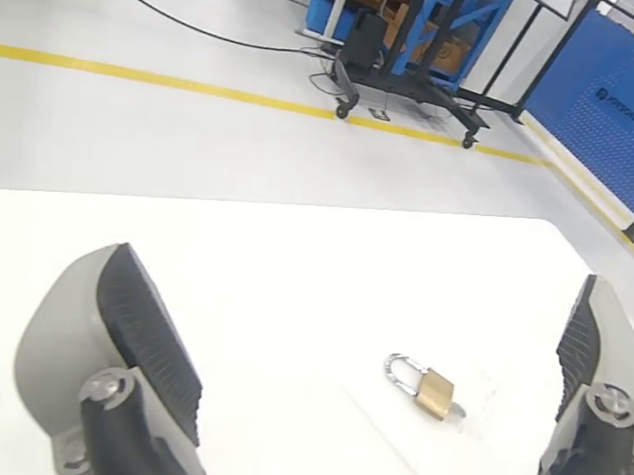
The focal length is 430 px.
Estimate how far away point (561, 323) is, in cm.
62.2
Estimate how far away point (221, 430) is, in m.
0.316
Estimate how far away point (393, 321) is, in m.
0.470
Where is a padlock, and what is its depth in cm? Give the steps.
Location: (432, 396)
Edge pixels: (387, 358), (464, 416)
Apparent size = √((464 - 387)² + (416 - 358)²) = 96 px
Real size ≈ 9.8 cm
Depth = focal length · real size / apparent size = 430 · 9.8 / 96 = 43.9 cm
